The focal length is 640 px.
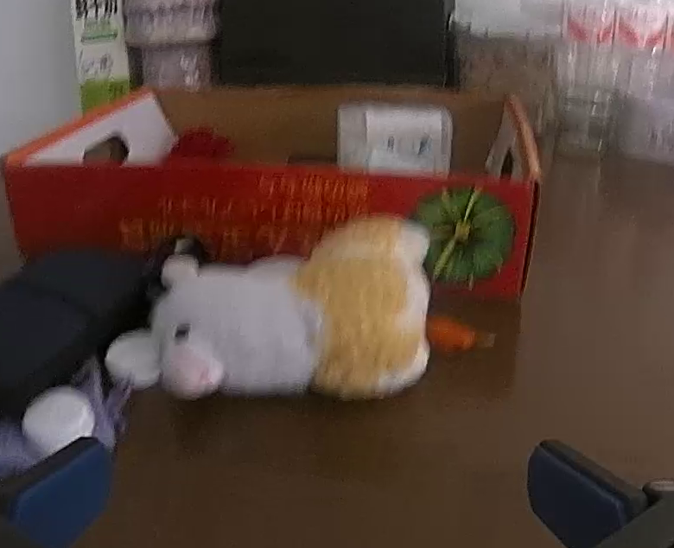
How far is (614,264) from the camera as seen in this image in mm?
392

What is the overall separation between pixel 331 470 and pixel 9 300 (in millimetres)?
166

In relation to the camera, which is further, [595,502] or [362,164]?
[362,164]

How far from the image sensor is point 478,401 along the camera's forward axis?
27.4 centimetres

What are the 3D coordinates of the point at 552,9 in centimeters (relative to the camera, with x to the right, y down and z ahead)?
(24.9, -30.6, 66.9)

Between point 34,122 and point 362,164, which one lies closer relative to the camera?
point 362,164

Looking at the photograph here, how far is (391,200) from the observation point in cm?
33.2

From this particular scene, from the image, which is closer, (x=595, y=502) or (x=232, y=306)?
(x=595, y=502)

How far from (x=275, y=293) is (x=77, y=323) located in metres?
0.10

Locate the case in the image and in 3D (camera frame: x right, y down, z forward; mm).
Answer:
[24,328], at (-137, 24, 259)

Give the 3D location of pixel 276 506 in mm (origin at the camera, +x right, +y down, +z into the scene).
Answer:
(-21, 83, 221)

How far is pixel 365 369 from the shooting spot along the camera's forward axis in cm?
25.4

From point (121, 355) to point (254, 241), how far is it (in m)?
0.11

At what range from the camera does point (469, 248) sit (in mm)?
337

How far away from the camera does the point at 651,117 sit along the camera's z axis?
59.0 centimetres

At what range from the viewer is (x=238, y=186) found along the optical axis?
343 millimetres

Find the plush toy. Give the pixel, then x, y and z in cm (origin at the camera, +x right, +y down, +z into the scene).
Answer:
[286,325], at (-2.0, 2.0, 25.1)

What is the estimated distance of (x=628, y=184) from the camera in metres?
0.53

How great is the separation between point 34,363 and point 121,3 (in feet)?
2.06
